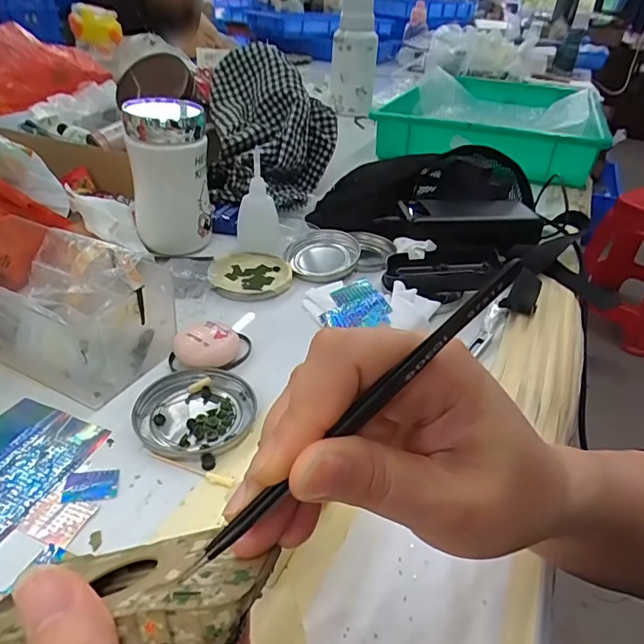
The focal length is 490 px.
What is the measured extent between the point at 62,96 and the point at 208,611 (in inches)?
29.33

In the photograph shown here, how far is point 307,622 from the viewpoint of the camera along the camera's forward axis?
0.233 metres

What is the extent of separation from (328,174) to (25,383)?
1.472 feet

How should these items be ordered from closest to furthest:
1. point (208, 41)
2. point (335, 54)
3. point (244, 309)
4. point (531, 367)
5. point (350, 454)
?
point (350, 454) < point (531, 367) < point (244, 309) < point (335, 54) < point (208, 41)

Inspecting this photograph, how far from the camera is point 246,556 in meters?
0.153

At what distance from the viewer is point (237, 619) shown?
13.2cm

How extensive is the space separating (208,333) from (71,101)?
1.686ft

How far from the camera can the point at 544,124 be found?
1076mm

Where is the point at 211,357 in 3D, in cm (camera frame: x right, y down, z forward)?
(-8.3, 2.6, 36.8)

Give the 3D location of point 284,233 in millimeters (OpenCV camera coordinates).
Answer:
(-42, -99, 551)

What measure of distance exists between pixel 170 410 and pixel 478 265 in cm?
32.1

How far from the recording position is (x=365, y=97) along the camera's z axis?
3.589ft

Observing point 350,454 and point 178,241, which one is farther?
point 178,241

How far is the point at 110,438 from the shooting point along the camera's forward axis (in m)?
0.316

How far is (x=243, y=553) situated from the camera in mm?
154

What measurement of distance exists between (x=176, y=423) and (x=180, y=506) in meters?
0.067

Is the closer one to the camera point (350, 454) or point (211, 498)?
point (350, 454)

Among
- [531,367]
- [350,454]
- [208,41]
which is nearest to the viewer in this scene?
[350,454]

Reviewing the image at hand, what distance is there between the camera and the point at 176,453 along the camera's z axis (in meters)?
0.309

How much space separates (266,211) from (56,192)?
0.197 meters

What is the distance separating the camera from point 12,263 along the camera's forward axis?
429mm

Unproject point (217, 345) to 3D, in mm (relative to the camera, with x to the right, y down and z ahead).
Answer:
(-78, 17, 370)

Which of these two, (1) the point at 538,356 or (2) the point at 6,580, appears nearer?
(2) the point at 6,580
